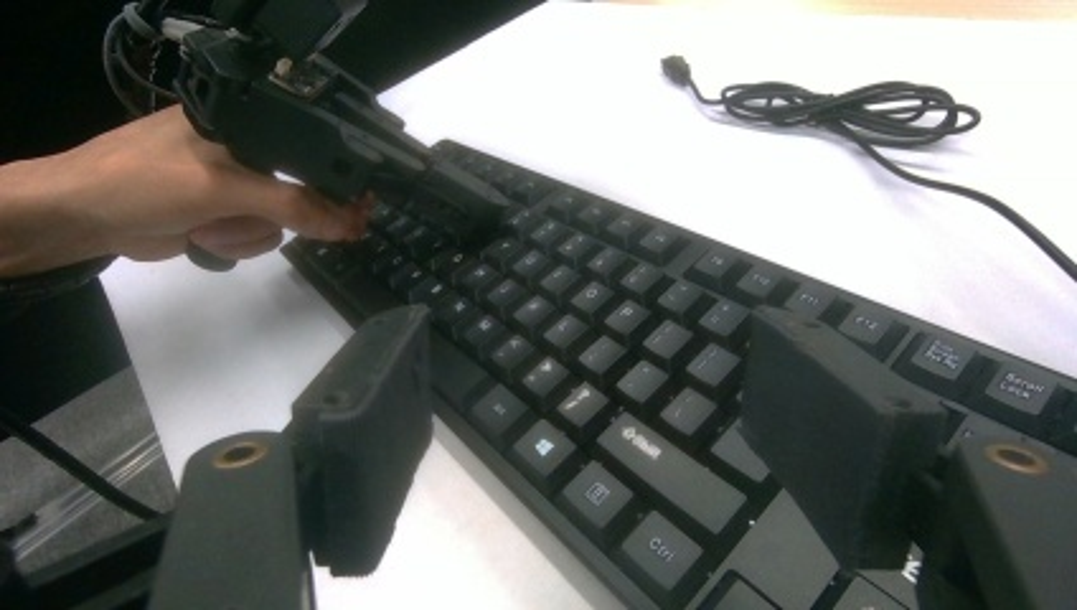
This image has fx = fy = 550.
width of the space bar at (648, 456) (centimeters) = 1.4
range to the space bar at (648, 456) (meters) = 0.165
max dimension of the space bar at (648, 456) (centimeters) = 4.3
